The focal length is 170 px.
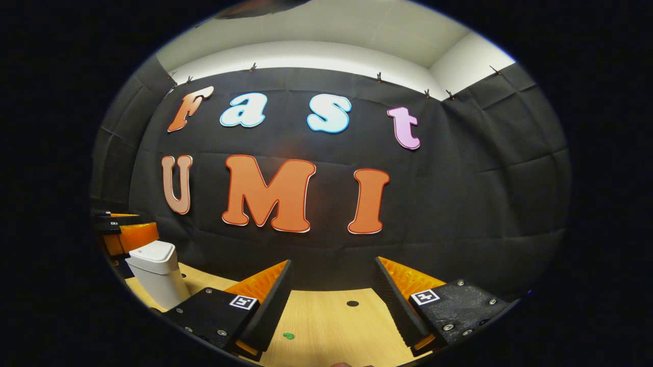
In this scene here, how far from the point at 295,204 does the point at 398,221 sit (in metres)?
0.456

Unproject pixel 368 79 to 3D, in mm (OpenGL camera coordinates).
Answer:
(263, 783, -807)

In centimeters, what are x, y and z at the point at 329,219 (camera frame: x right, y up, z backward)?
(0.9, -14.1, -62.7)

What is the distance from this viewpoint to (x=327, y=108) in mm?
706

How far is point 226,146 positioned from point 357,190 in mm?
593

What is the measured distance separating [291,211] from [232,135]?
450mm

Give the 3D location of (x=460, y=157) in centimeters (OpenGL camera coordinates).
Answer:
(83.1, 21.3, -75.8)

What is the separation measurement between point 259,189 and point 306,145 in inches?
10.65

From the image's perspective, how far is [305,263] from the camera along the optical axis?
0.613m

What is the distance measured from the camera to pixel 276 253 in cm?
59.4

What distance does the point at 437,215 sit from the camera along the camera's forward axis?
692 millimetres

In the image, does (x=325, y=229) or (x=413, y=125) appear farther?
(x=413, y=125)

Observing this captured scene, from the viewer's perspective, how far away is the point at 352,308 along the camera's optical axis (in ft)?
1.649

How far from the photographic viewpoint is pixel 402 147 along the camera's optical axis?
0.733m

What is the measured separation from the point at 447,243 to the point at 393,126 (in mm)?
785

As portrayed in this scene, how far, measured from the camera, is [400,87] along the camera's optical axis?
85.1cm

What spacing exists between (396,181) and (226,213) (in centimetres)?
73.9

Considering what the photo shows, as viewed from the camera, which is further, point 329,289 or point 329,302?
point 329,289

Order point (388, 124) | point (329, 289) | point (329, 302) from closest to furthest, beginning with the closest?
point (329, 302) → point (329, 289) → point (388, 124)

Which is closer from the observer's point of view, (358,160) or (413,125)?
(358,160)

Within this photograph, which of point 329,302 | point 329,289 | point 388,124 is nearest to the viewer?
point 329,302

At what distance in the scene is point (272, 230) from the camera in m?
0.593

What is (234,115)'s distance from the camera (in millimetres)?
616
